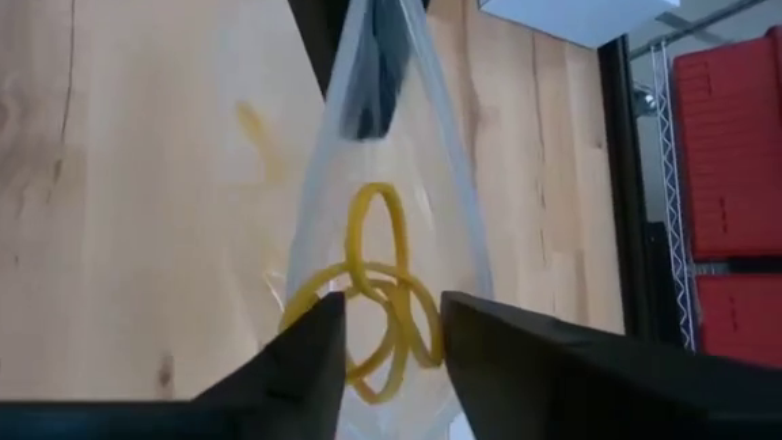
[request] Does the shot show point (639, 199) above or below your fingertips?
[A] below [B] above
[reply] B
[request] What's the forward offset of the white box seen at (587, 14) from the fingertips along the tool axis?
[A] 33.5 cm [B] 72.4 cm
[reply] A
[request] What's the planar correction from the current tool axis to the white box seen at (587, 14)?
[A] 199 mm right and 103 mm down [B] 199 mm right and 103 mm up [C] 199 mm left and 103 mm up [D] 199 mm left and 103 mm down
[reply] B
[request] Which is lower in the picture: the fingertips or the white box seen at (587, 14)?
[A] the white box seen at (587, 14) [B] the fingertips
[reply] B
